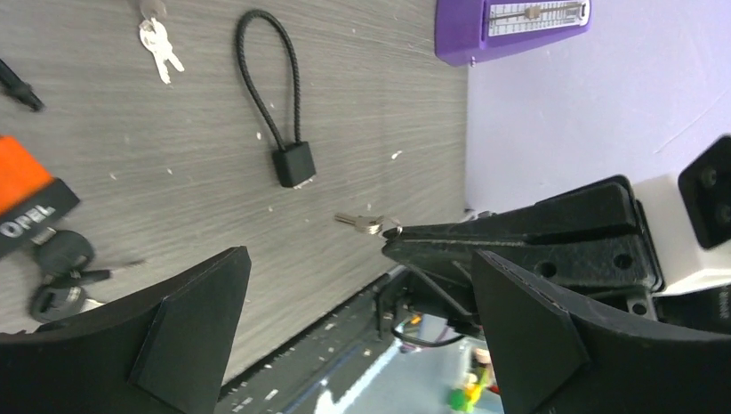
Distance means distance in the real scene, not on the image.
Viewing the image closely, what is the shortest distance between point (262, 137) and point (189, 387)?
0.242m

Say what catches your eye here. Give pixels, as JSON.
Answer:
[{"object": "black cable lock", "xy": [293, 165]}]

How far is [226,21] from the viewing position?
10.76 inches

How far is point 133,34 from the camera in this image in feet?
0.730

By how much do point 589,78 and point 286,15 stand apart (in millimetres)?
561

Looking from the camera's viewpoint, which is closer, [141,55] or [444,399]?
[141,55]

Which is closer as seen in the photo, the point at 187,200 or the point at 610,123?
the point at 187,200

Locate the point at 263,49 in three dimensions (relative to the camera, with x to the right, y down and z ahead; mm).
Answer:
(-81, -125, 305)

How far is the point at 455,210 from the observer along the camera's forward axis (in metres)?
0.731

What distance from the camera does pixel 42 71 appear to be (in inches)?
7.45

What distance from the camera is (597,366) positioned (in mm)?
69

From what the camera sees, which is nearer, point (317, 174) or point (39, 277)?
point (39, 277)

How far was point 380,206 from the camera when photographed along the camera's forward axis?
0.486m

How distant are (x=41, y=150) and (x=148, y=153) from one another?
5.4 centimetres

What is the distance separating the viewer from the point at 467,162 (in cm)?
79.9

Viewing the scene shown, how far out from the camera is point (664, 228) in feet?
0.596

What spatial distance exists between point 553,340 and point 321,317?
35.5 cm

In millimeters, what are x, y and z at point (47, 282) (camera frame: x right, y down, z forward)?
(-166, 40, 199)
